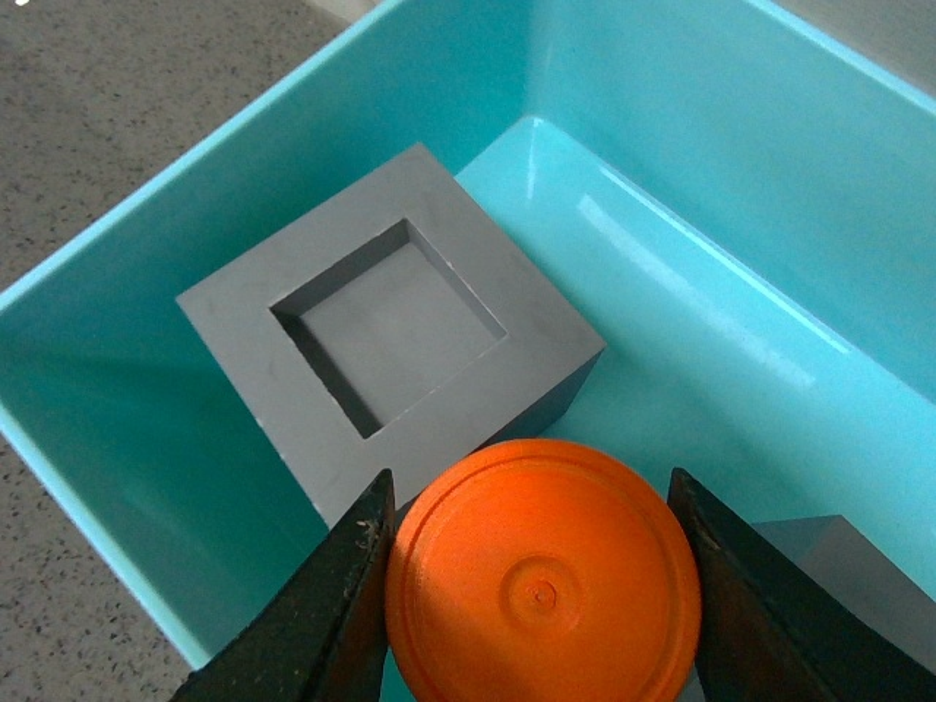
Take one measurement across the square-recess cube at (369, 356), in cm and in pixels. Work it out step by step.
True span: about 8.9 cm
Edges: (263, 426), (524, 256)
Apparent span = sqrt((524 - 263)^2 + (426 - 256)^2) = 311 px
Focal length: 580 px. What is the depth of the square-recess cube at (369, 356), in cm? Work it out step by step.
Depth = focal length * true span / apparent span = 580 * 8.9 / 311 = 16.6 cm
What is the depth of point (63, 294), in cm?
15.8
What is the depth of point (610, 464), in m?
0.09
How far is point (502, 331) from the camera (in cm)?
16.8
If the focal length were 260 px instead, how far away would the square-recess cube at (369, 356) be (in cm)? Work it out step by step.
Depth = focal length * true span / apparent span = 260 * 8.9 / 311 = 7.4 cm
